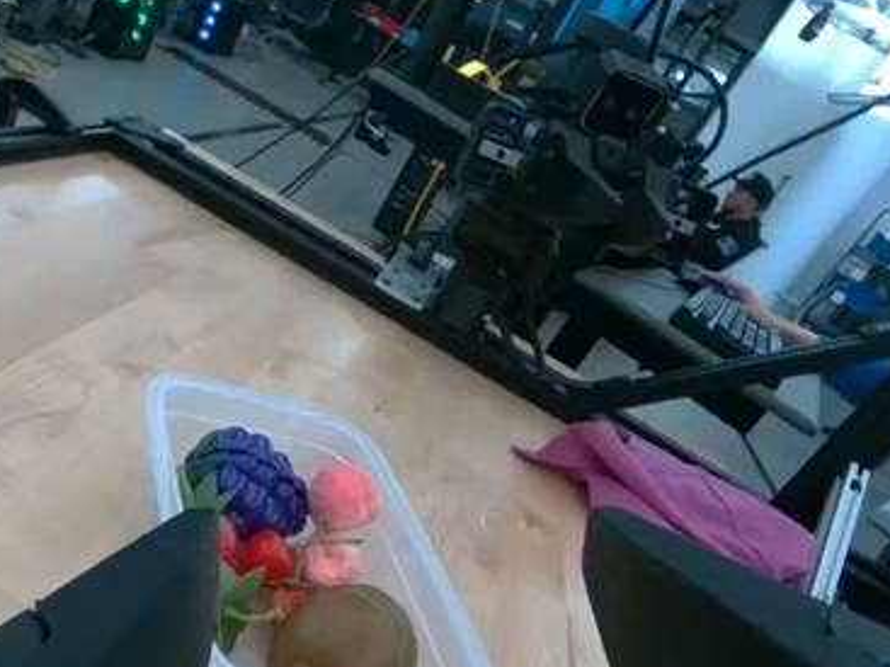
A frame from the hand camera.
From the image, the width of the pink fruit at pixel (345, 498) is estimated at 3.2 centimetres.
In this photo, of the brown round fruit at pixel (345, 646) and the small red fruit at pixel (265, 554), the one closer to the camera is the brown round fruit.
